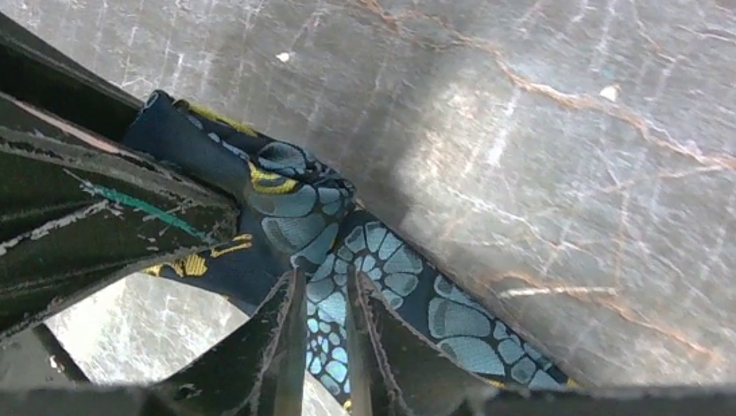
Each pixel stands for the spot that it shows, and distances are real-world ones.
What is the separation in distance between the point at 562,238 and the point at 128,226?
0.393ft

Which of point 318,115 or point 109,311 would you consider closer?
point 318,115

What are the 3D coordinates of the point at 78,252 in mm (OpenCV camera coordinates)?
(-66, 10, 129)

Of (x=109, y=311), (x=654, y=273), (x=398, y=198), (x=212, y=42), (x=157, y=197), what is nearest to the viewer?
(x=157, y=197)

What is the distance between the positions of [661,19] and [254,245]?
0.127 metres

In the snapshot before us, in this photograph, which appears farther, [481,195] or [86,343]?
[86,343]

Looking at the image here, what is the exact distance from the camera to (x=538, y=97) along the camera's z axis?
176 mm

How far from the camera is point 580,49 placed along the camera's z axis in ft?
0.562

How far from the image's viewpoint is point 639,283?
0.548ft

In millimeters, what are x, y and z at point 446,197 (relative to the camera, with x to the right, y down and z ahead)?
(24, -3, 186)

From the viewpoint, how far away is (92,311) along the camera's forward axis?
0.787 ft

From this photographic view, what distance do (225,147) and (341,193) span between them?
36 millimetres

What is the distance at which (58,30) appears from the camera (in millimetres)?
243

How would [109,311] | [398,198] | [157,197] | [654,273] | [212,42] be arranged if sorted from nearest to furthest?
1. [157,197]
2. [654,273]
3. [398,198]
4. [212,42]
5. [109,311]

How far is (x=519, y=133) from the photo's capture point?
0.583 ft

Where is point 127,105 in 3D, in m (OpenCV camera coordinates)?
(-0.060, -0.026, 0.142)

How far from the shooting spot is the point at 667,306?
16.5cm

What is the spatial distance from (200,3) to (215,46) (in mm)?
18

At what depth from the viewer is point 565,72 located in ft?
0.567

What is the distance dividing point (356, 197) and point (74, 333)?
5.67 inches

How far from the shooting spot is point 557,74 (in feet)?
0.570

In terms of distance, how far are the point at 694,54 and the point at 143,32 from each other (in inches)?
7.49

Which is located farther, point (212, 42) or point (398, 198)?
point (212, 42)
